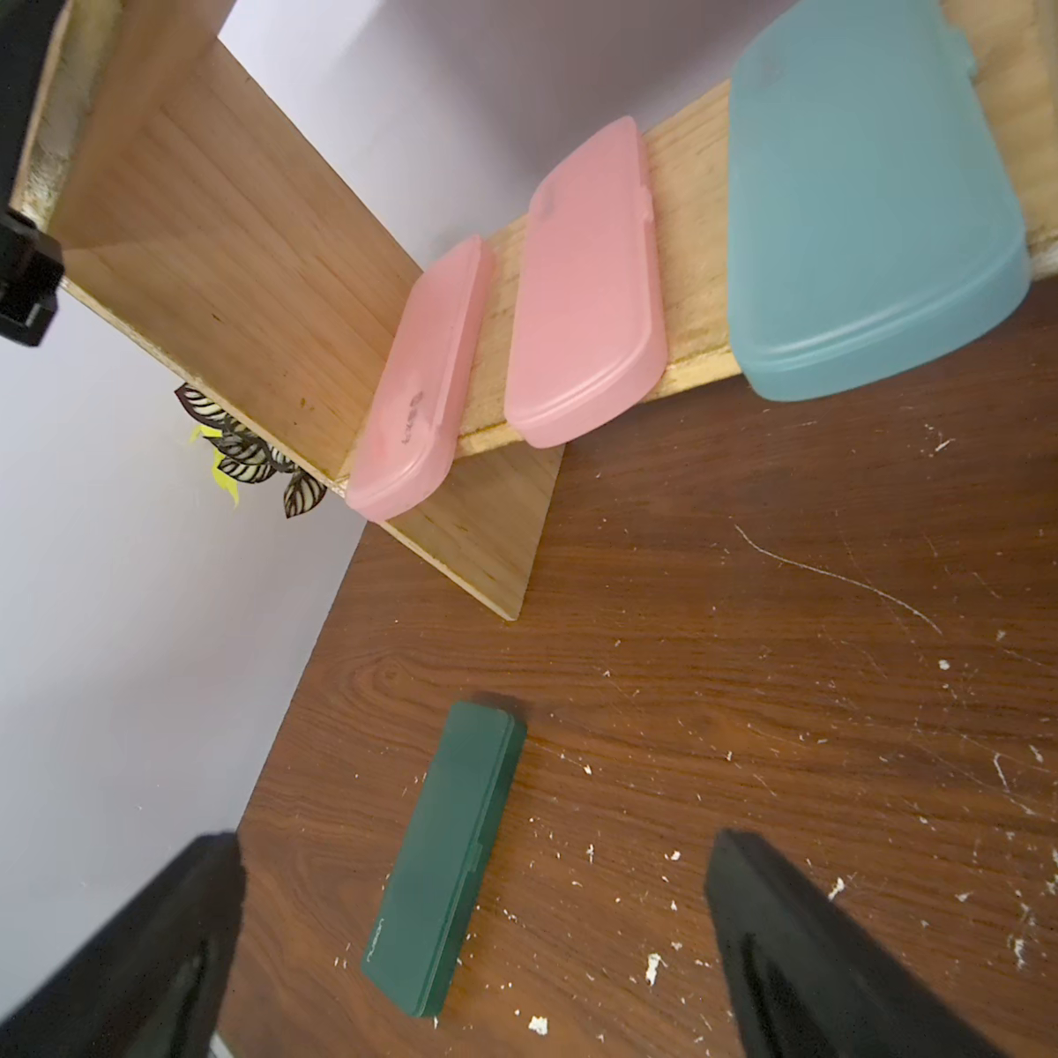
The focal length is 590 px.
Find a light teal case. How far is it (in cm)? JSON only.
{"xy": [878, 244], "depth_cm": 17.2}
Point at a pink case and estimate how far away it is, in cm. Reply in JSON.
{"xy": [408, 446], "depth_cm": 32.7}
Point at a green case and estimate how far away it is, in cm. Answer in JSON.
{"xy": [432, 890], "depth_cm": 43.1}
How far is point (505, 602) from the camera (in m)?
0.544
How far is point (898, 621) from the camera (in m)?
0.333
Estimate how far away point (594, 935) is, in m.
0.362
